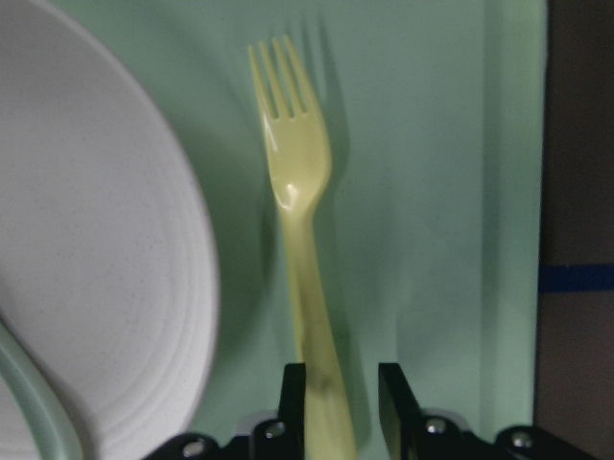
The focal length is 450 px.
the plate at (109,261) along-axis offset from the jaw tips (meters)	0.02
the fork at (297,144) along-axis offset from the jaw tips (meters)	0.01
end effector centering move for the fork at (297,144) (meters)	left by 0.02 / up by 0.09
Wrist-cam up/down from the gripper axis toward the plate at (109,261)	up
the plate at (109,261) L-R distance from jaws (meters)	left by 0.09
